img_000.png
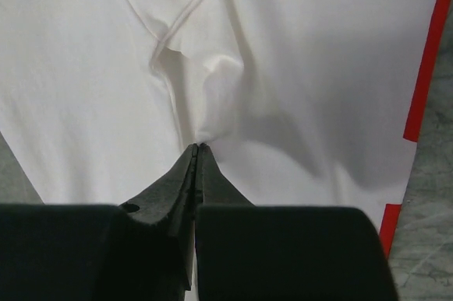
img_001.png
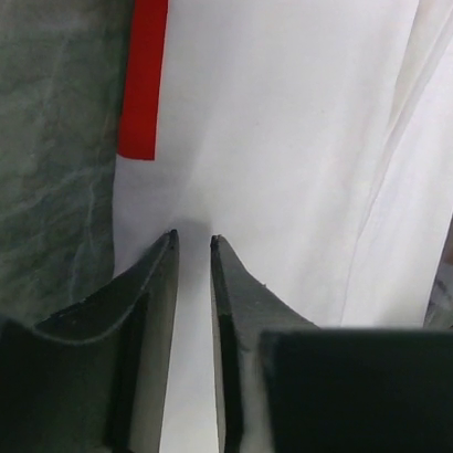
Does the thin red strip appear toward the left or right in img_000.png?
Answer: Right
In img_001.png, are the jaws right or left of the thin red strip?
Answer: Right
